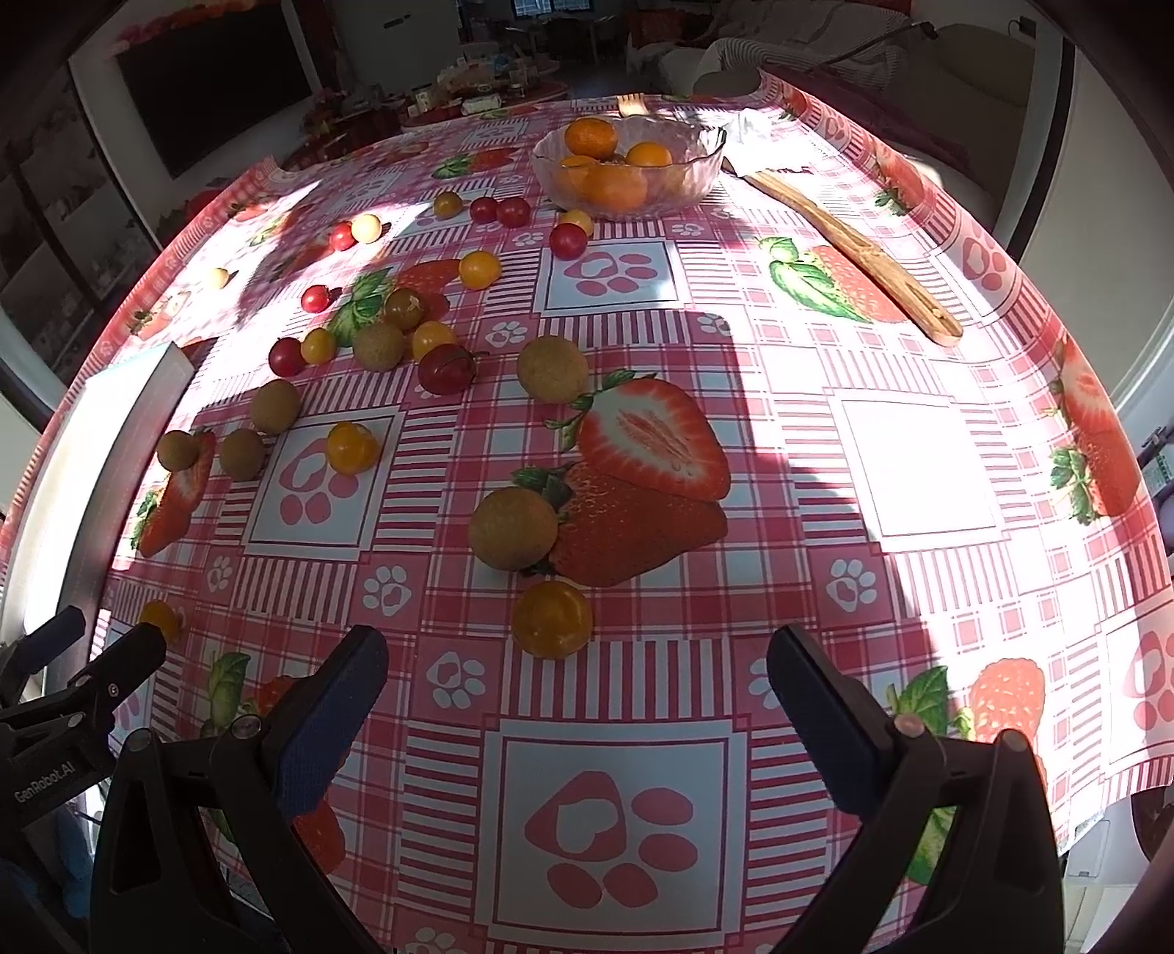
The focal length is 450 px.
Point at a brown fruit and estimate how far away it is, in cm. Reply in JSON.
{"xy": [513, 527], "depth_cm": 12.7}
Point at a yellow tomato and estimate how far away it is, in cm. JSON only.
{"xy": [552, 618], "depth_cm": 11.7}
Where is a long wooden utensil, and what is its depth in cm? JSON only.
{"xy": [854, 252], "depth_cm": 19.7}
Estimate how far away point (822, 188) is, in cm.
25.5
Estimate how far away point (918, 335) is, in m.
0.17
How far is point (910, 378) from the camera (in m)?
0.16
